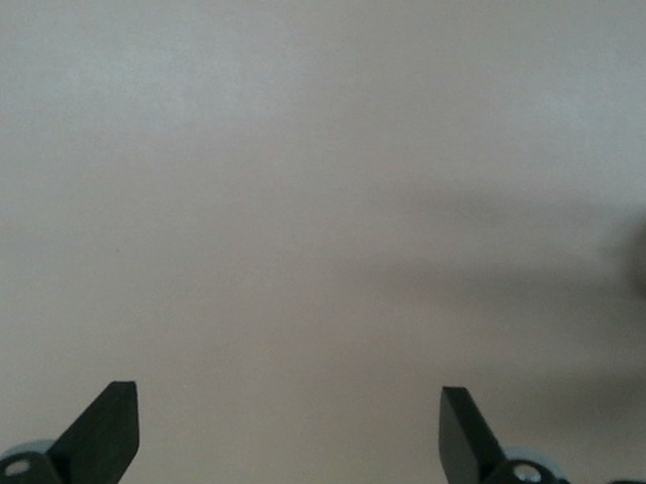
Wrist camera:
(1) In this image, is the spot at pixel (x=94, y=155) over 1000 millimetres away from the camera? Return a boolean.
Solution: False
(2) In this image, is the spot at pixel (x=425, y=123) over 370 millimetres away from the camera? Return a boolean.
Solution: True
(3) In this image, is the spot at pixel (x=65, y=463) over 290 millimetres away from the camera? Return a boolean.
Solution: False
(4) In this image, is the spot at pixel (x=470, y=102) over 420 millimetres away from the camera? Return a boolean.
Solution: True
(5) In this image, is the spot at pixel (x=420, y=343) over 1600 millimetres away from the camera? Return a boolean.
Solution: False
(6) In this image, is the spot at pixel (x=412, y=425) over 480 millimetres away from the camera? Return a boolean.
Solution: True
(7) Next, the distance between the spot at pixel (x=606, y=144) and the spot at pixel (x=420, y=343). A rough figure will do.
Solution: 324 millimetres.
